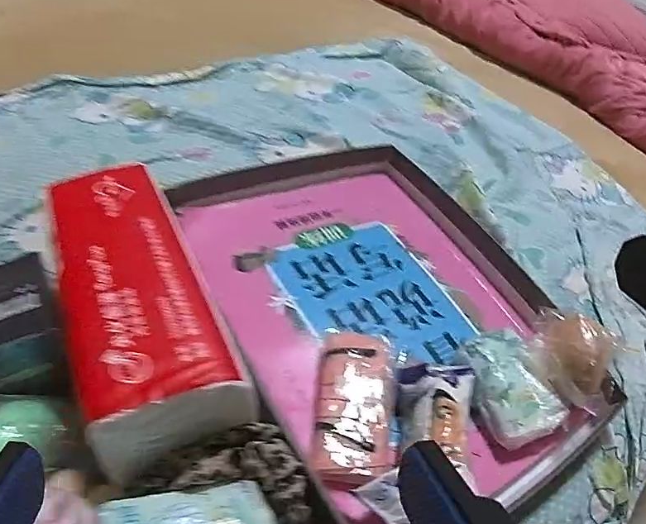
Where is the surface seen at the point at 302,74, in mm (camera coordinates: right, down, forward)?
(-19, -239, 619)

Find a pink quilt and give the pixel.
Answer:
(520, 13)

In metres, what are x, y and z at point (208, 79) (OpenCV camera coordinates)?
(-0.130, -0.223, 0.578)

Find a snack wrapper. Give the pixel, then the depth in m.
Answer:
(437, 418), 0.261 m

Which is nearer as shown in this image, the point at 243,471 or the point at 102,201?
the point at 243,471

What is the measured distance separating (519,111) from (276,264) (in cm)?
44.0

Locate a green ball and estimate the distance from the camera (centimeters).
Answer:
(16, 422), 20.5 centimeters

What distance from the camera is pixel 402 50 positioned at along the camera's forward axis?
2.275 ft

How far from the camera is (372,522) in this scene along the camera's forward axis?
0.242 meters

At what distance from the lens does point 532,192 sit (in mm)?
504

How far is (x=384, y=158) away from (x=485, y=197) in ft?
0.355

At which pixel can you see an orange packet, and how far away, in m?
(355, 410), 0.273 m

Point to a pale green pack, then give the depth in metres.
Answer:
[516,393], 0.295 metres

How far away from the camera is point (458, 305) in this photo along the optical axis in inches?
14.74

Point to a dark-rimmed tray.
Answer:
(407, 192)

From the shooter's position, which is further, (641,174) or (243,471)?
(641,174)

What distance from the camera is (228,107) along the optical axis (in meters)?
0.537

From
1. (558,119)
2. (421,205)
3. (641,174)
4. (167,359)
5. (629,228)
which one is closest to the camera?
(167,359)

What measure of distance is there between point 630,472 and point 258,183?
37.4cm

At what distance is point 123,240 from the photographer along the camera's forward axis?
0.255 metres

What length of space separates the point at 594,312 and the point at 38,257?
43.1cm

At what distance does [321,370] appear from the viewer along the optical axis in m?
0.296

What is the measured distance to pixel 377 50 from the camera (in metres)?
0.709
